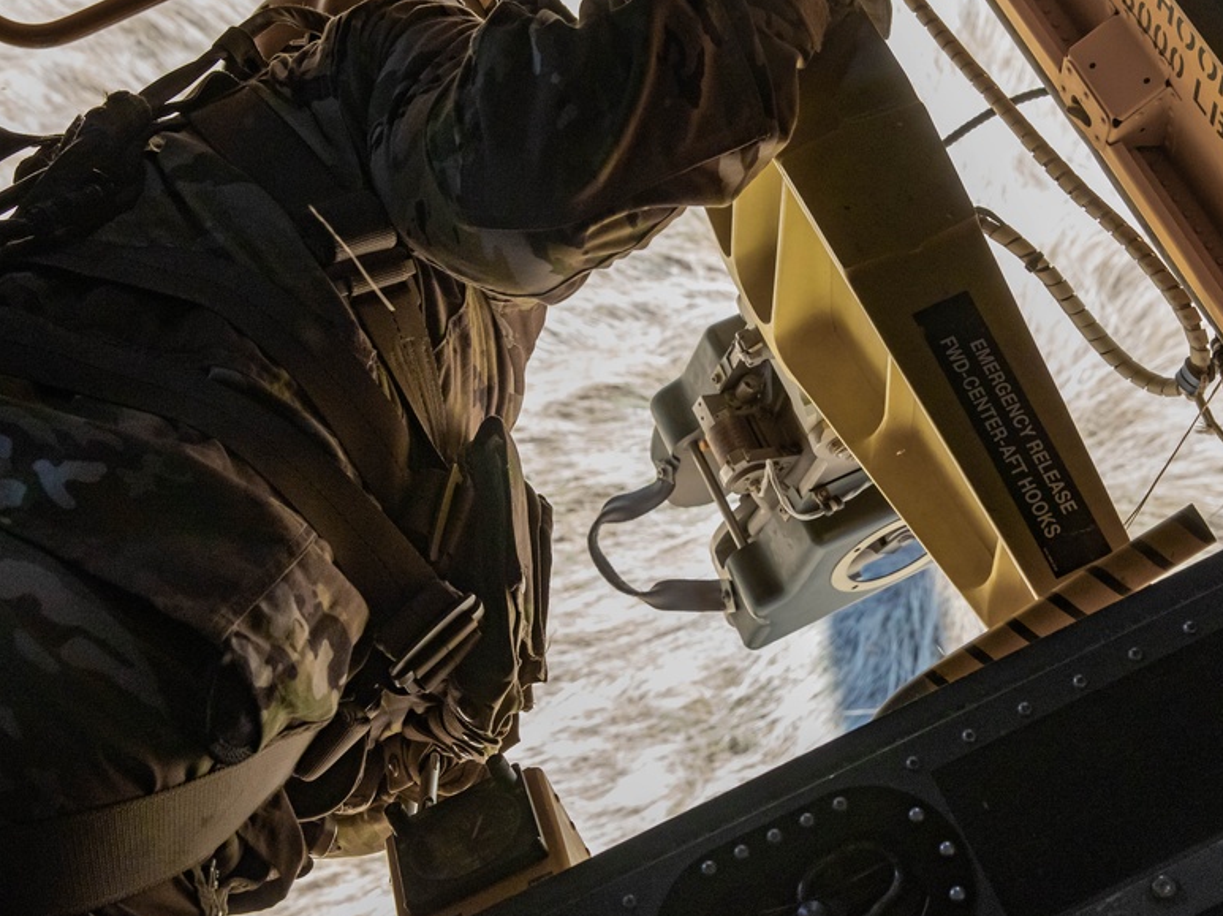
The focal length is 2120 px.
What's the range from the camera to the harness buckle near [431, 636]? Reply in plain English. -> The camera is separated from the harness buckle near [431, 636] by 1.42 m.
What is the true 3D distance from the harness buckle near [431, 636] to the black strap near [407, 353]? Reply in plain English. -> Straight-line distance, the harness buckle near [431, 636] to the black strap near [407, 353]: 0.22 m.
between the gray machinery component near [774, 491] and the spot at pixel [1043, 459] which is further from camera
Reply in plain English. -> Ranking the gray machinery component near [774, 491] and the spot at pixel [1043, 459] by depth, the farther comes out as the gray machinery component near [774, 491].
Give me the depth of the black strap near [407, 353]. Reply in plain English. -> The camera sees the black strap near [407, 353] at a depth of 1.52 m.
